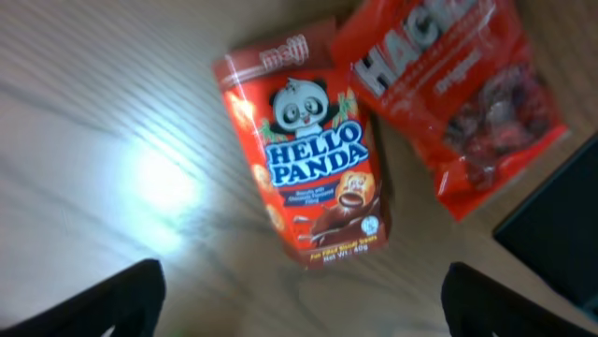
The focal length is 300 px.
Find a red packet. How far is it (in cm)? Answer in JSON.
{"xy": [436, 54], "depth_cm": 16.3}
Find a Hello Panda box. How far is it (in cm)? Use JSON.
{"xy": [300, 121], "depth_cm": 16.4}
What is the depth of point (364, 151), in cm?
17.4
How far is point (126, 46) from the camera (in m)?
0.180
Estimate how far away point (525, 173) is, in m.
0.240
